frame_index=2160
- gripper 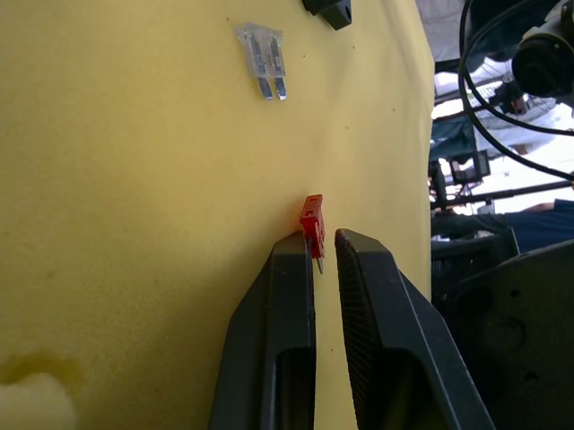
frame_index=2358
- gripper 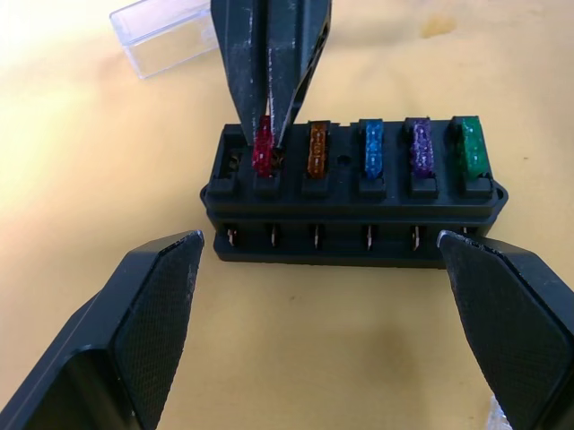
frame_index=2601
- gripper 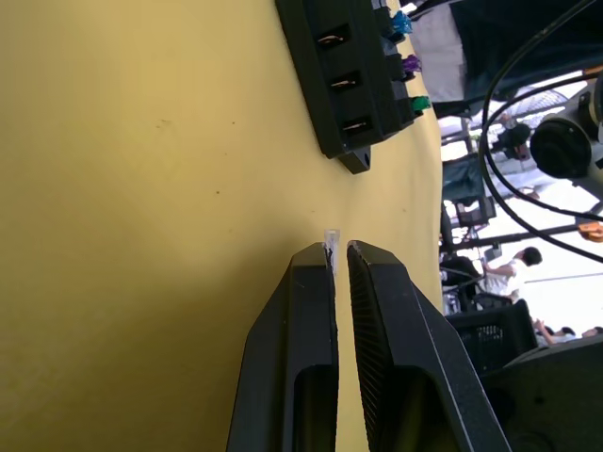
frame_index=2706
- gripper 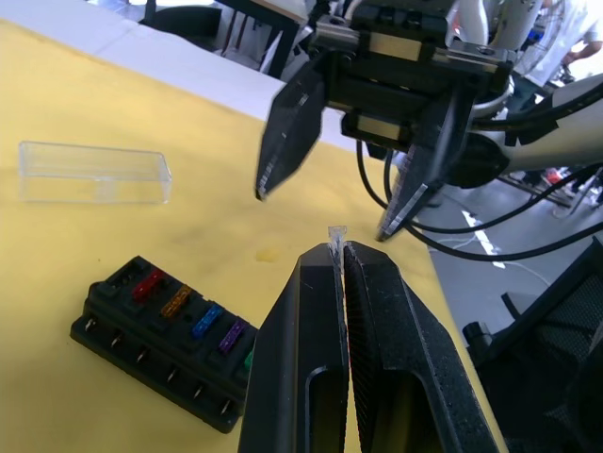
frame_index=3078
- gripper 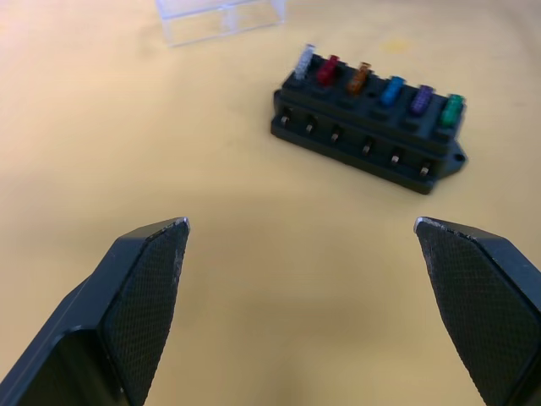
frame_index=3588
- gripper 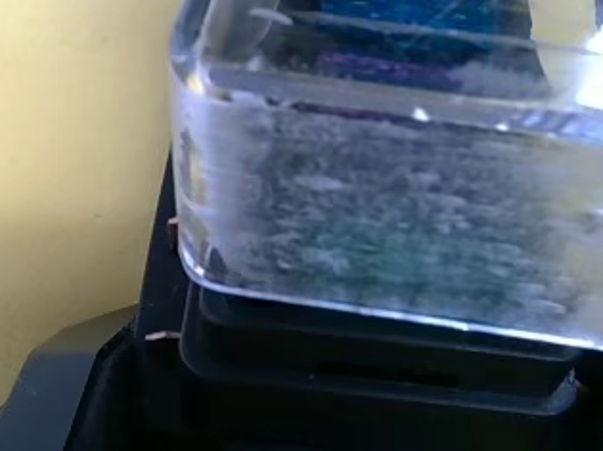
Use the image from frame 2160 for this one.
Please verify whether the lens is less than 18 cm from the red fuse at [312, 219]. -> yes
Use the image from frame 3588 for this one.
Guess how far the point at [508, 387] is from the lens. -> approx. 7.6 cm
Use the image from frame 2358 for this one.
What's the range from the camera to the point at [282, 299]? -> approx. 12.6 cm
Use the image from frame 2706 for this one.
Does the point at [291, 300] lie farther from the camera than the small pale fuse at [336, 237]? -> no
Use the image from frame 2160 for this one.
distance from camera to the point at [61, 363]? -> approx. 5.3 cm
